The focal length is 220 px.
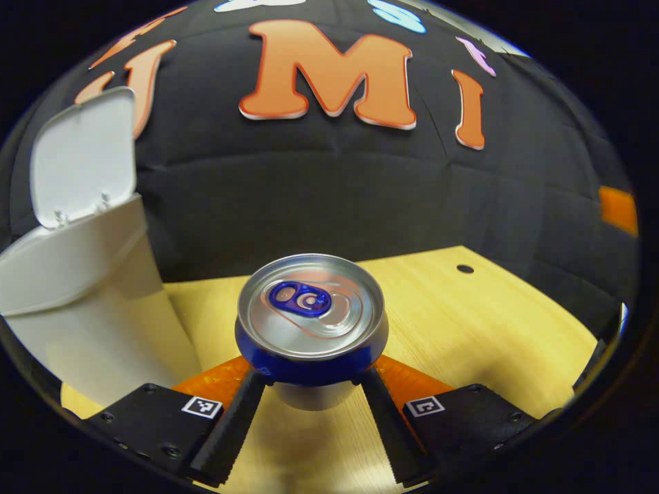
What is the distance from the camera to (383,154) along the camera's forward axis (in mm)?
447

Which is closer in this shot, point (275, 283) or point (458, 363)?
point (275, 283)

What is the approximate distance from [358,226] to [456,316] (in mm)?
327

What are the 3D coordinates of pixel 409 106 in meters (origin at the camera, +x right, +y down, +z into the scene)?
(0.197, -0.371, 0.391)

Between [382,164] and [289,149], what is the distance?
0.692 feet

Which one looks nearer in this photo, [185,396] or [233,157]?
[185,396]

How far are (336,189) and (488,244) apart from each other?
0.78 meters

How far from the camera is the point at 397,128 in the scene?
0.42m

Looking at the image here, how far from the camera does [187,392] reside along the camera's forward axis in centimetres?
6.4

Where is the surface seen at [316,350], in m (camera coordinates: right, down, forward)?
(-0.004, 0.045, 0.075)

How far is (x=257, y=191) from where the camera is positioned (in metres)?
0.42

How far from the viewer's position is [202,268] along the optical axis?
47.8 centimetres

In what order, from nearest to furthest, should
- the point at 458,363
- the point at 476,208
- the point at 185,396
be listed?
1. the point at 185,396
2. the point at 458,363
3. the point at 476,208

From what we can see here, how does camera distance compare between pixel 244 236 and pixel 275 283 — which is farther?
pixel 244 236

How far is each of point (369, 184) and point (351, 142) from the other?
0.12 meters

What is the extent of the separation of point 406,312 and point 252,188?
414 millimetres

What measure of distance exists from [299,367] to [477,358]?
35.7 cm

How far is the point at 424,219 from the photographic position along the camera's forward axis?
58.7 cm

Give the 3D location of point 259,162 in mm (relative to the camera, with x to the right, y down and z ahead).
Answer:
(-135, -191, 388)

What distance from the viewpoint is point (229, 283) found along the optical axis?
485mm

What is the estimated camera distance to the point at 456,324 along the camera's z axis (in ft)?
1.14

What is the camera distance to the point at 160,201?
0.36 m

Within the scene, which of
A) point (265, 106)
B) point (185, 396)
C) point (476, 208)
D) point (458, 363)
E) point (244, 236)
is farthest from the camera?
point (476, 208)
